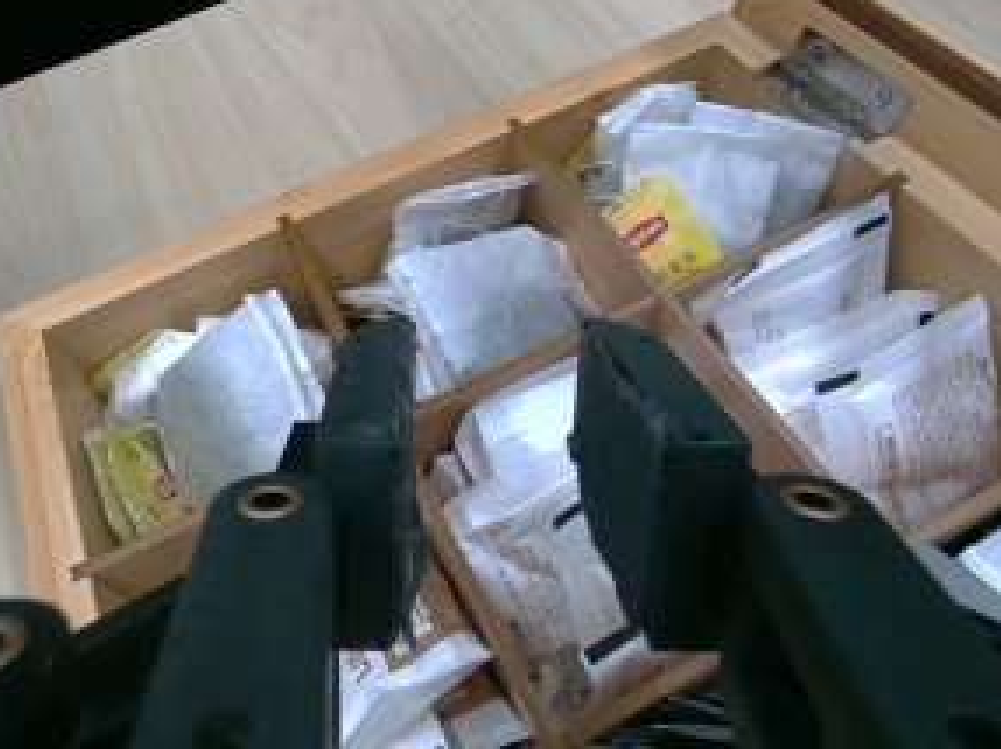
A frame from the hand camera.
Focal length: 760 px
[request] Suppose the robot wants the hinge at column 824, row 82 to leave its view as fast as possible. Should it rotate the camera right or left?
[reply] left
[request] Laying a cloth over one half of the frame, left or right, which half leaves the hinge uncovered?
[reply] left
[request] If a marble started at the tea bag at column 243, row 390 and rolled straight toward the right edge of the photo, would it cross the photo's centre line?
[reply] yes
